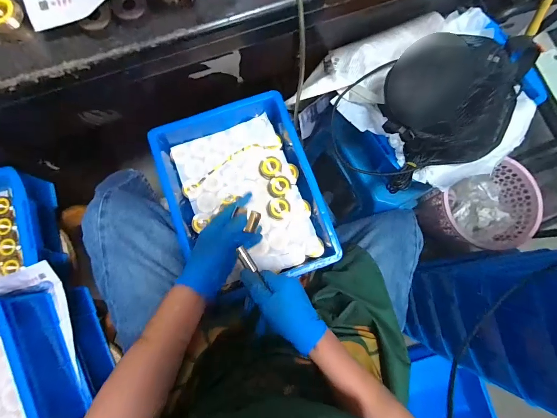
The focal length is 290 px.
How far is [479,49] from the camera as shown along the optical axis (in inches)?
17.99

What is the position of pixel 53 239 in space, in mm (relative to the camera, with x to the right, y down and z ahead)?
(-469, 64, 609)

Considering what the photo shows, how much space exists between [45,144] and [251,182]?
44.4cm

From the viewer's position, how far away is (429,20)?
22.44 inches

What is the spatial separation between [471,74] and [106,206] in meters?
0.606

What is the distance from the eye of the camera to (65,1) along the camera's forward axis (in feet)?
1.068

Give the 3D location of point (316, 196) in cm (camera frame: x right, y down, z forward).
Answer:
(6.9, -2.2, 52.7)

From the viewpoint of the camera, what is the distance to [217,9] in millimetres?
371

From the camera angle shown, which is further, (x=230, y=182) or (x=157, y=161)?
(x=230, y=182)

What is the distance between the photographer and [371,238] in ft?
1.916

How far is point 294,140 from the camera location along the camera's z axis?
0.539 meters

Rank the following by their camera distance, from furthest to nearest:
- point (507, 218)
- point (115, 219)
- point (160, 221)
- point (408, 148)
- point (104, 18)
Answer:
point (507, 218), point (408, 148), point (160, 221), point (115, 219), point (104, 18)

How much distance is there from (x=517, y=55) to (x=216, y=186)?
0.639 metres

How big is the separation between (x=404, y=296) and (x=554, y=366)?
218mm

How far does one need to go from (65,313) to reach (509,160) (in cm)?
118.6

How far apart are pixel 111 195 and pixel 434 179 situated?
562mm

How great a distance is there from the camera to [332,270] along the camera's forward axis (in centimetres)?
55.3

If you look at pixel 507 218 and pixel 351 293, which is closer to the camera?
pixel 351 293

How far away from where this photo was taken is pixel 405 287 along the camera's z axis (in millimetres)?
540

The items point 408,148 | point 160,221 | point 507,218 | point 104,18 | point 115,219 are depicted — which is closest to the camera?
point 104,18

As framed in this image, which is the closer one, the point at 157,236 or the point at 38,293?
the point at 157,236

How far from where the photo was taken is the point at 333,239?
0.511m

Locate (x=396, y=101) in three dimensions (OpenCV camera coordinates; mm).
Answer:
(218, -200, 541)
